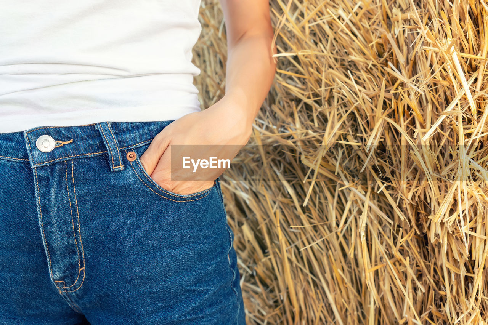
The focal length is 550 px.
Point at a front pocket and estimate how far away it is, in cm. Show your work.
Pixel: (156, 186)
Edge pixels: (124, 154), (197, 199)
Span in pixels = sqrt((197 - 124)**2 + (199 - 154)**2) = 86 px
Actual span ~ 9.0 cm
Depth = focal length * actual span / span in pixels = 550 * 9.0 / 86 = 57.6 cm
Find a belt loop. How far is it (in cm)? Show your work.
Pixel: (111, 146)
Edge pixels: (103, 122), (119, 170)
Span in pixels = sqrt((119 - 103)**2 + (170 - 122)**2) = 51 px
Actual span ~ 5.2 cm
Depth = focal length * actual span / span in pixels = 550 * 5.2 / 51 = 56.1 cm
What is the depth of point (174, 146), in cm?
60.3
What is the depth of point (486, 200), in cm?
66.4
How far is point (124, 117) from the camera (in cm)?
59.0
